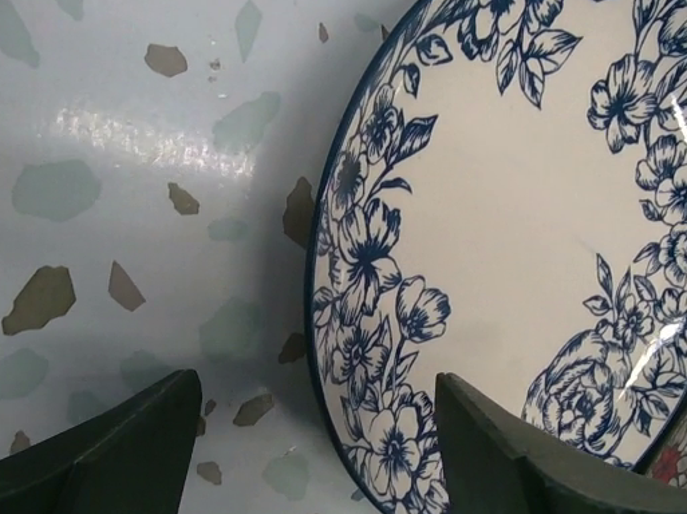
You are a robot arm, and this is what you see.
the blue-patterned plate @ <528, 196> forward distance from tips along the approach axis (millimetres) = 79
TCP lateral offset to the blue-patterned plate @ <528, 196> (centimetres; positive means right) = +7.8
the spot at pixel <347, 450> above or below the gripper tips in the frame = below
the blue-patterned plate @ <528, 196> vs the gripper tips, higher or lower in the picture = higher
